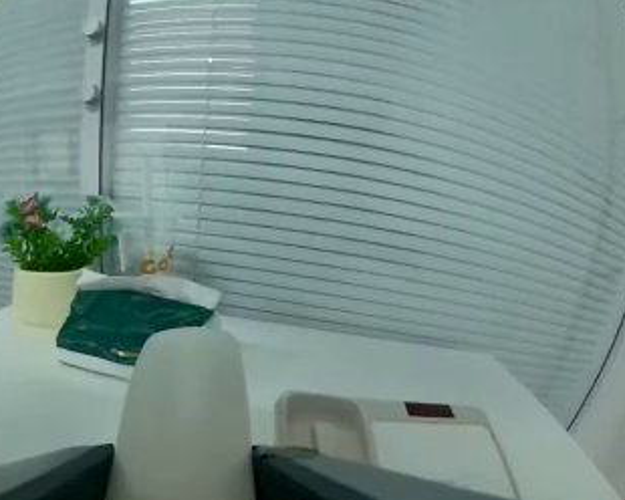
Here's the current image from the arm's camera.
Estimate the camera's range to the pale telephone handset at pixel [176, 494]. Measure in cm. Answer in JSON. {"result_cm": 7.0}
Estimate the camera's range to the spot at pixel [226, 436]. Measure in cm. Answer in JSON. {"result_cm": 9.3}
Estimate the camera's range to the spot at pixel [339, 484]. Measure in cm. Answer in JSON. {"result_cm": 6.8}
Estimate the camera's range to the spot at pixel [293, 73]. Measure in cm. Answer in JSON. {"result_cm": 42.9}
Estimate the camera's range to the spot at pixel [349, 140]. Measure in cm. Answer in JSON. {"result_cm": 45.7}
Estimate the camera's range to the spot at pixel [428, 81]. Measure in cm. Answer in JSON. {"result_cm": 45.8}
